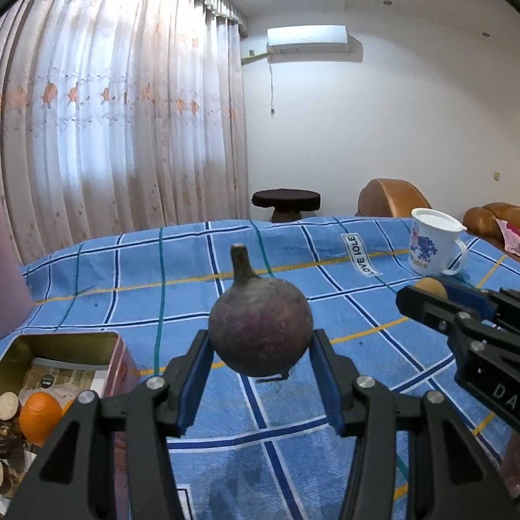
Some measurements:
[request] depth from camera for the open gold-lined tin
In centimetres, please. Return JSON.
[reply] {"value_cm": 17.4}
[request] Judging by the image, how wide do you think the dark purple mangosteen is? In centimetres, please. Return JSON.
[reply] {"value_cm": 4.4}
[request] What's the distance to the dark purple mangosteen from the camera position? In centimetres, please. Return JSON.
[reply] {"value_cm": 9.1}
